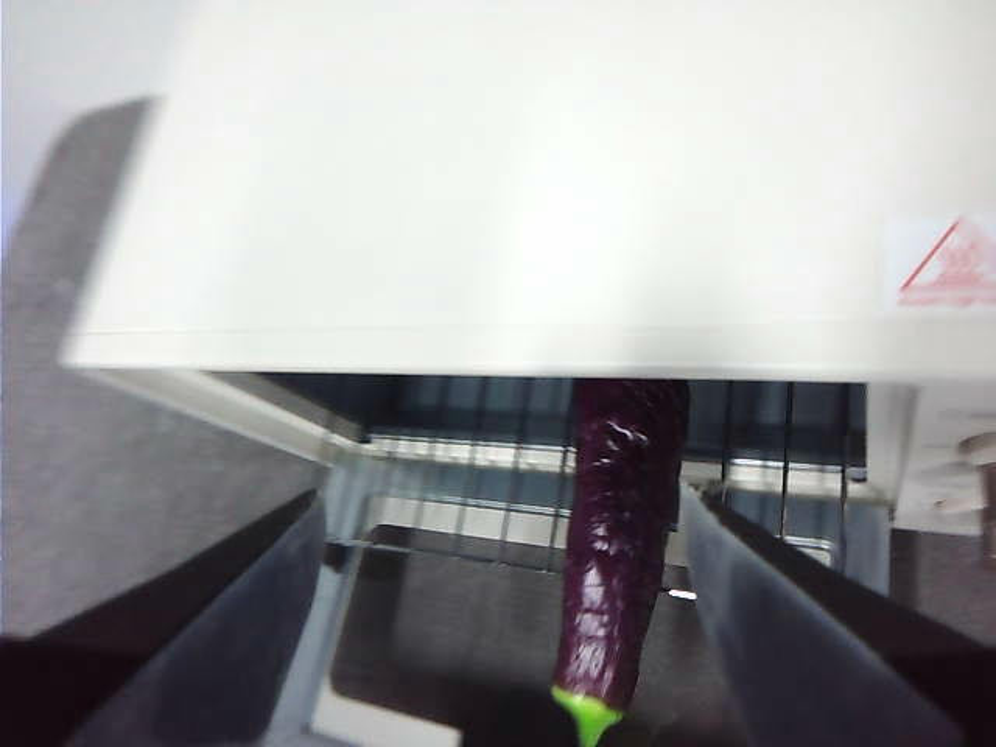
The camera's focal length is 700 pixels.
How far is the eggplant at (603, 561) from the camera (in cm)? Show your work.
Actual size ≈ 3.6 cm
Endpoints: (566, 559), (664, 566)
Size in pixels = sqrt((664 - 566)^2 + (566 - 559)^2) = 98 px
Distance = focal length * actual size / size in pixels = 700 * 3.6 / 98 = 25.7 cm
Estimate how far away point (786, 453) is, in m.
0.283
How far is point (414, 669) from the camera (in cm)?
38.4
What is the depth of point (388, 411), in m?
0.397
